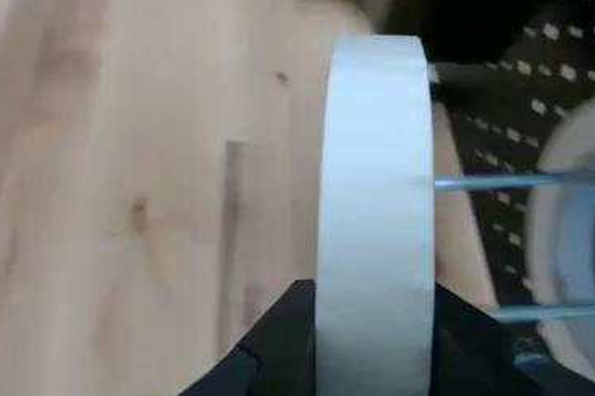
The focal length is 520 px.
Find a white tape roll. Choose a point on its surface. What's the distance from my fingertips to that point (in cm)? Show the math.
Where the fingertips would meet: at (356, 298), depth ≈ 10.9 cm
White tape roll: at (375, 273), depth ≈ 8.4 cm
Ahead = object depth − fingertip depth = 8.4 − 10.9 = -2.5 cm
Right of the fingertips ≈ 0.1 cm
Down from the fingertips ≈ -0.8 cm
Straight-line distance = √(ahead² + right² + down²) = √((-2.5)² + 0.1² + (-0.8)²) = 2.6 cm
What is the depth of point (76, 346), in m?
0.284
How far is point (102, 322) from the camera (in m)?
0.293
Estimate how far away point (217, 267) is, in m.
0.317
